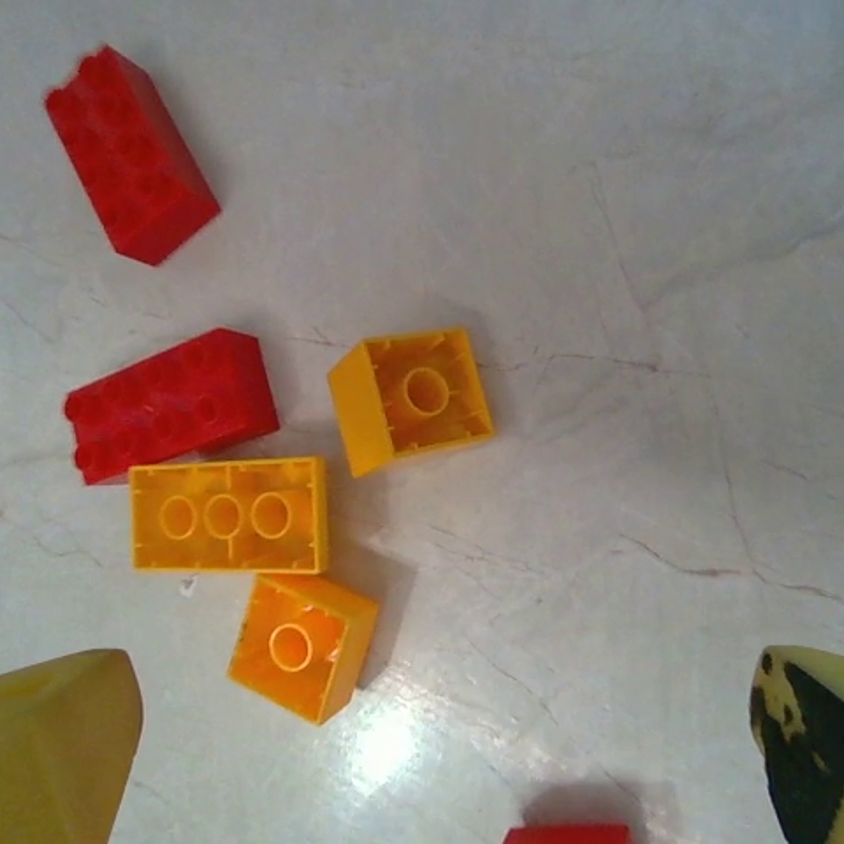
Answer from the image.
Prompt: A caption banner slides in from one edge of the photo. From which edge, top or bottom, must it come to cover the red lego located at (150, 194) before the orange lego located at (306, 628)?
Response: Top.

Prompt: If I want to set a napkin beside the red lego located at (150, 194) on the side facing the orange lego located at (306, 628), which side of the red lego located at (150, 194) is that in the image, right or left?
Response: Right.

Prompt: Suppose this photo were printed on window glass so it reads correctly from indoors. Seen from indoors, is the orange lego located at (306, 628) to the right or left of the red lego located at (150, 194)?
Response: Right.

